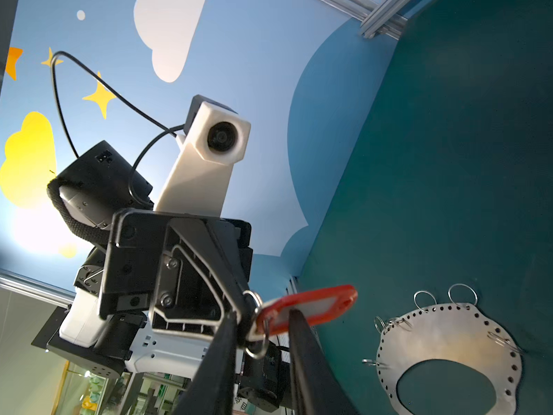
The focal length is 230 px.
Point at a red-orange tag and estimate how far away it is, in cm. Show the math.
Pixel: (322, 305)
Opposite edges: (256, 321), (357, 296)
Span in pixels = √((357 − 256)² + (321 − 296)²) = 104 px
True span ≈ 3.9 cm
Depth = focal length × true span / span in pixels = 230 × 3.9 / 104 = 8.6 cm
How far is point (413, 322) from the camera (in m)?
0.294
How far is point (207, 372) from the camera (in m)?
0.064
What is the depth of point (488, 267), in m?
0.237
